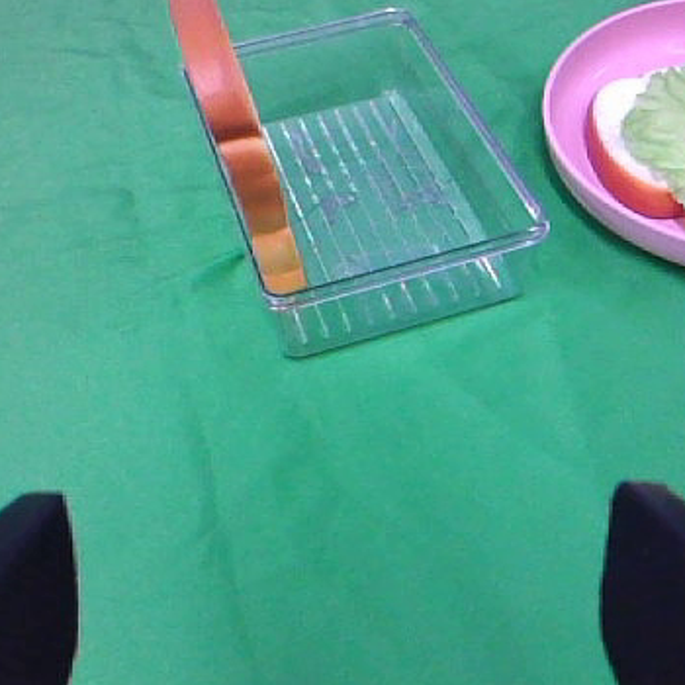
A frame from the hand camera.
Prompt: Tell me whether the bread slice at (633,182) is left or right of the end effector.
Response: Should be right.

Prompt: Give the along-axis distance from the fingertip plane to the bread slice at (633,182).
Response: I'd say 36.9 cm.

